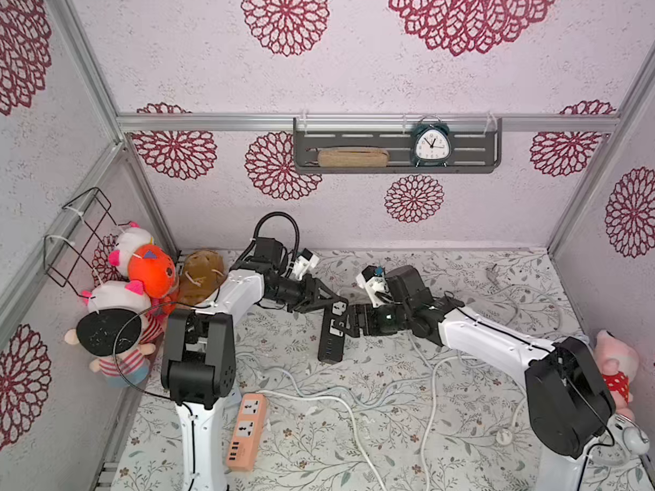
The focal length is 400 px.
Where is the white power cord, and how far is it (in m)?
(348, 404), 0.921 m
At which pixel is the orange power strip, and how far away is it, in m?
(243, 448), 0.831 m
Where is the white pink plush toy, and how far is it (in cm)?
(133, 239), 97.1 cm
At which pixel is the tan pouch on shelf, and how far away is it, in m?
(330, 156), 0.901 m
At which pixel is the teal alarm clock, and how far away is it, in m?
(431, 143), 0.915 m
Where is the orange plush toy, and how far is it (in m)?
(152, 273), 0.921 m
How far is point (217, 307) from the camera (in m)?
0.625
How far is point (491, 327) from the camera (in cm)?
60.1
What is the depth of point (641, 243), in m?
0.927
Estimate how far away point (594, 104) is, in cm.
93.8
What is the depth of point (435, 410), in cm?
90.5
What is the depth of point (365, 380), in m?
0.967
